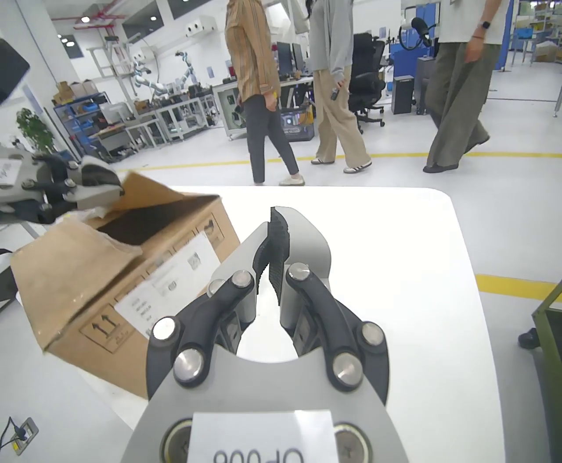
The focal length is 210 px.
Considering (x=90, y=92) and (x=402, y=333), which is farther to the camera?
(x=90, y=92)

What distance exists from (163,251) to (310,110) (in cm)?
295.3

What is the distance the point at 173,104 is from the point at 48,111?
2.331 m

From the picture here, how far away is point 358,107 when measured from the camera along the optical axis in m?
2.666

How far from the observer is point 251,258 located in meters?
0.099

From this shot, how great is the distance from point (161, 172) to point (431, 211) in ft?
10.970

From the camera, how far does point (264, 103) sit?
1536 millimetres

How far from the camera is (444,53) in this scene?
1.291m

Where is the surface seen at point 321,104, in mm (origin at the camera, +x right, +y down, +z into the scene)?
(376, -999, 1698)

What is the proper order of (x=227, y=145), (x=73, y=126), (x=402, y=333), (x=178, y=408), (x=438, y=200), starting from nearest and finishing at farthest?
(x=178, y=408) < (x=402, y=333) < (x=438, y=200) < (x=227, y=145) < (x=73, y=126)

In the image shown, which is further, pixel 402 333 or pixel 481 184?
pixel 481 184

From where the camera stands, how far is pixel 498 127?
81.60 inches

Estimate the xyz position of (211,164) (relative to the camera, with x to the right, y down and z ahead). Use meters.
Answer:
(-0.870, -0.826, 2.831)

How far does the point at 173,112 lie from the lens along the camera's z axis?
14.694ft

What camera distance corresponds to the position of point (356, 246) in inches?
15.60

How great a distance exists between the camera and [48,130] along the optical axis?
3.774 meters

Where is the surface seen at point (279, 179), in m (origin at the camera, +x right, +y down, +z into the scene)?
(0.038, -0.453, 2.068)

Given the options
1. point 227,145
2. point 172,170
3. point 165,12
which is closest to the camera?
point 172,170

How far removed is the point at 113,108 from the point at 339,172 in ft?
15.420

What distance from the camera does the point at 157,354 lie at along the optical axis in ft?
0.209

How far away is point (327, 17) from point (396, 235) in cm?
160.0

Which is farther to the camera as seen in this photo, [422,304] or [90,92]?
[90,92]

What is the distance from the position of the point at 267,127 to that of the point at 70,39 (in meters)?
6.449
